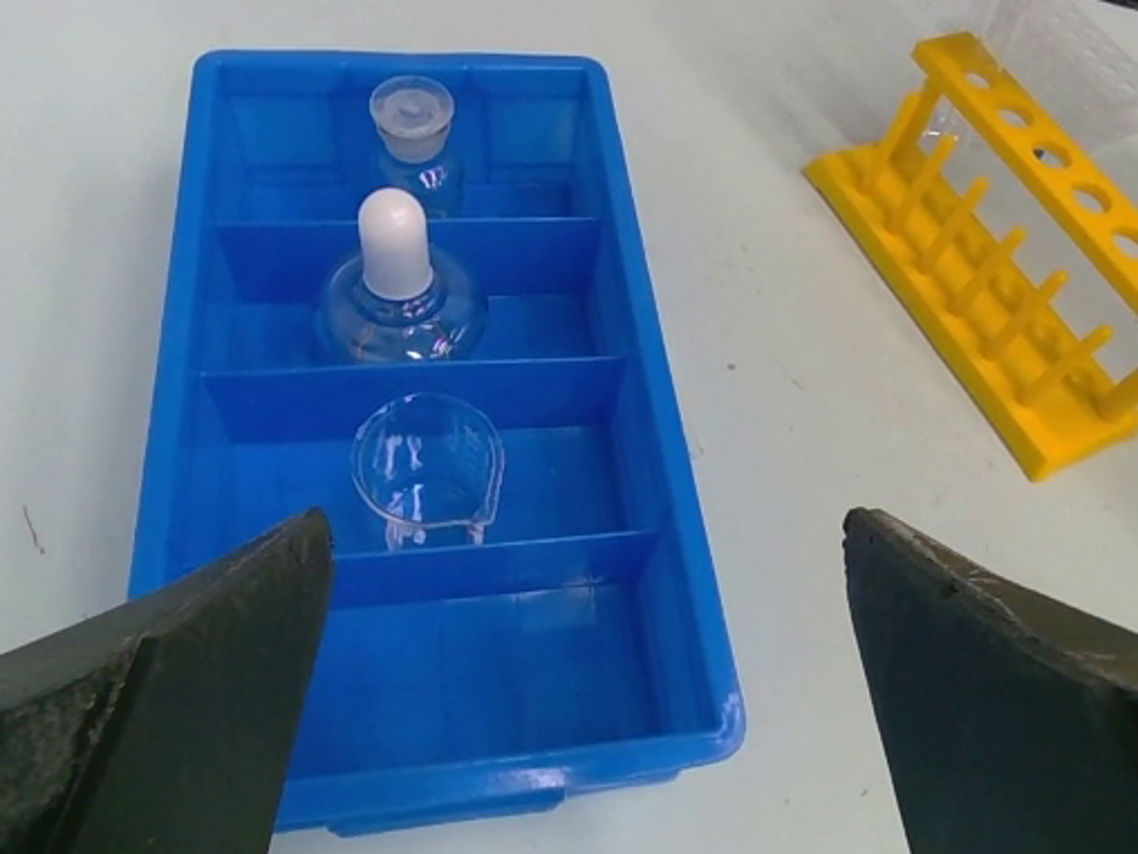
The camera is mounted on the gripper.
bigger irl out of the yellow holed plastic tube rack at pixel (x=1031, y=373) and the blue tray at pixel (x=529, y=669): the blue tray
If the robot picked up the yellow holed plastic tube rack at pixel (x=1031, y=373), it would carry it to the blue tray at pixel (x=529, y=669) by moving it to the left in the frame.
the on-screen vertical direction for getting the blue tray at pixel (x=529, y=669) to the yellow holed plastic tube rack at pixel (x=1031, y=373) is up
